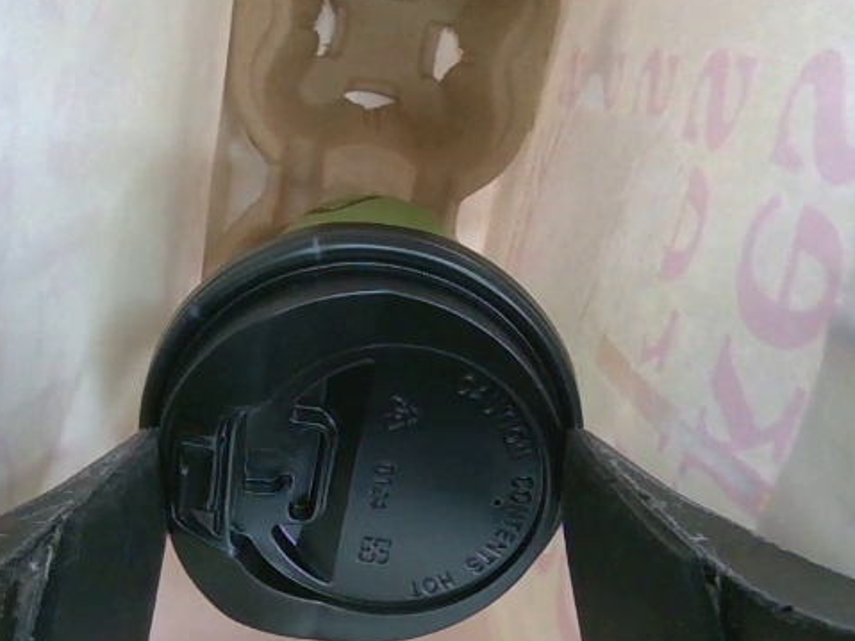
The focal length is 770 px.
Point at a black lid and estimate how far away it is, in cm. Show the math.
Position in the image: (359, 400)
Endpoints: (314, 229), (418, 634)
Size in pixels = √((418 - 314)² + (634 - 229)²) = 418 px
True size ≈ 8.2 cm
Depth = focal length × true size / size in pixels = 770 × 8.2 / 418 = 15.1 cm
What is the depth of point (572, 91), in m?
0.222
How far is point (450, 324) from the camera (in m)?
0.136
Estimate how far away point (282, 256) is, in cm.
13.8
